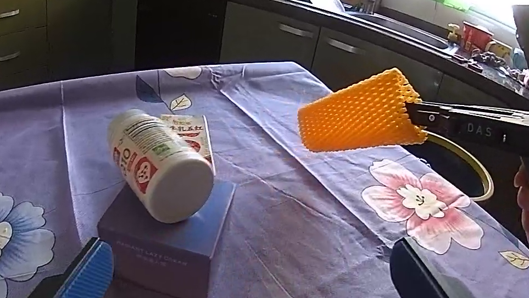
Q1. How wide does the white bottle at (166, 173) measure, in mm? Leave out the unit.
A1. 43

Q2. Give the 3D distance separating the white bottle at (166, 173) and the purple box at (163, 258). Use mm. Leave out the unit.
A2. 56

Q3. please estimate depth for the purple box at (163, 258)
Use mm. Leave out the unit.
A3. 197

